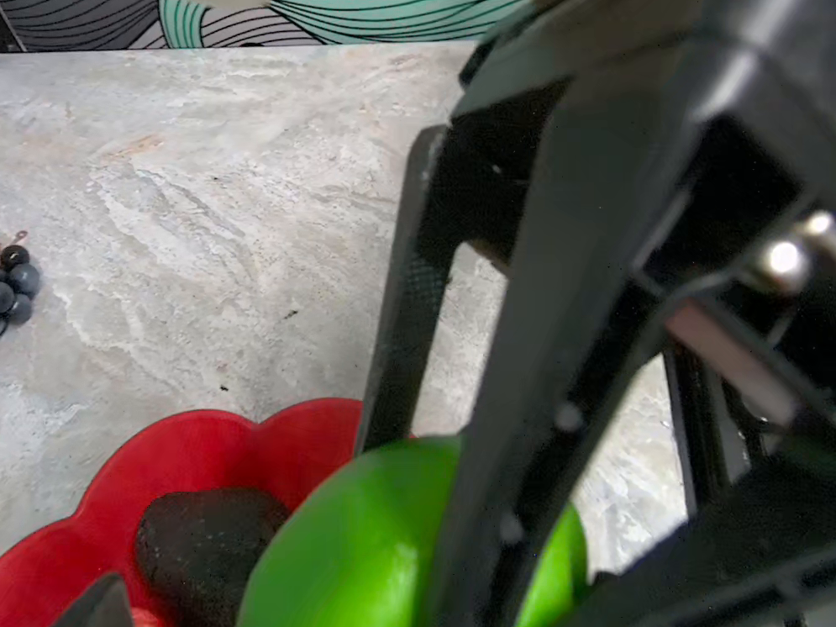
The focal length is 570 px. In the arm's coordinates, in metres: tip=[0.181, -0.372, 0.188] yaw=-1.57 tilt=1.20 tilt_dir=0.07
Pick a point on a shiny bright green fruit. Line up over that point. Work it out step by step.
Shiny bright green fruit: at (326, 616)
Spot straight below the gripper: (348, 598)
Offset right in the picture ≈ 0.001 m
Offset up in the picture ≈ -0.007 m
Picture right, in the arm's axes = (cos(yaw), sin(yaw)) = (cos(-1.57), sin(-1.57)) = (0.001, -1.000)
Picture up, in the arm's axes = (-sin(yaw), cos(yaw)) = (1.000, 0.001)
Move = offset right × picture right + offset up × picture up = 0.001 × (0.001, -1.000) + (-0.007) × (1.000, 0.001) = (-0.007, -0.001) m
New position = tip + move = (0.181, -0.372) + (-0.007, -0.001) = (0.174, -0.373) m
Length of the move = √((-0.007)² + (-0.001)²) = 0.007 m
Lined up before the move (within 0.02 m)? 0.007 < 0.02, so yes
